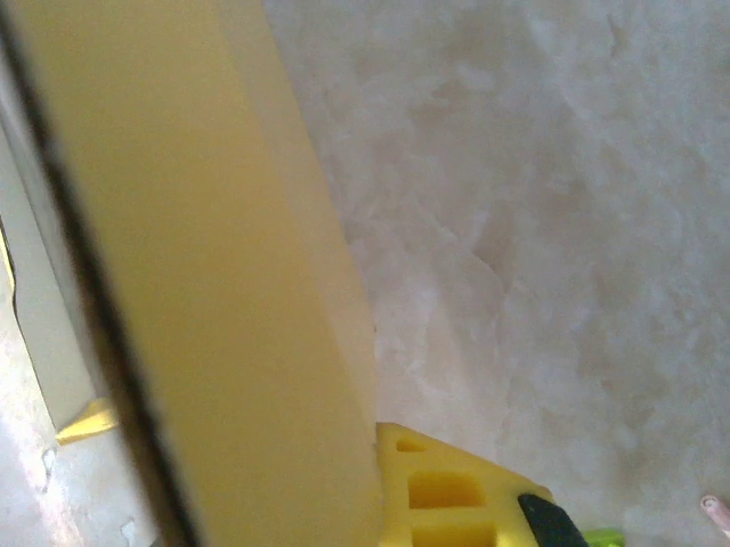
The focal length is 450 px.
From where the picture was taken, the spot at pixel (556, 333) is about 26.9 cm away.
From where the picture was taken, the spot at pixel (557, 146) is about 27.6 cm away.
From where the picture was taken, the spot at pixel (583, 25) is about 28.4 cm away.
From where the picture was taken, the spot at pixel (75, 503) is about 21.6 cm away.
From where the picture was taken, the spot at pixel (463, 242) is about 26.1 cm away.
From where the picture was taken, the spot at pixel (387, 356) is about 24.9 cm away.
